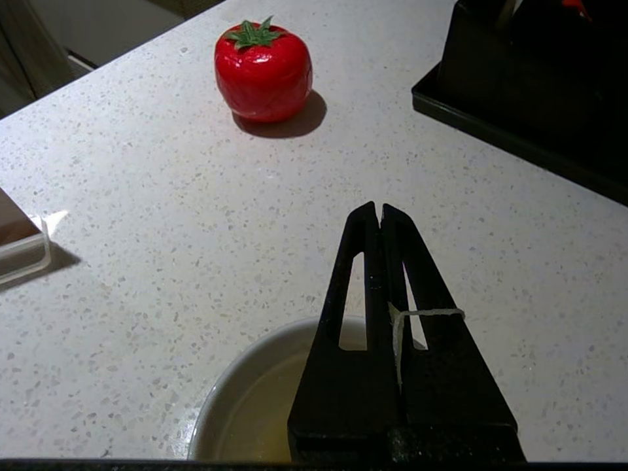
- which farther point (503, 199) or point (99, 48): point (99, 48)
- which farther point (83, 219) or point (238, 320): point (83, 219)
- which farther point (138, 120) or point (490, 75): point (138, 120)
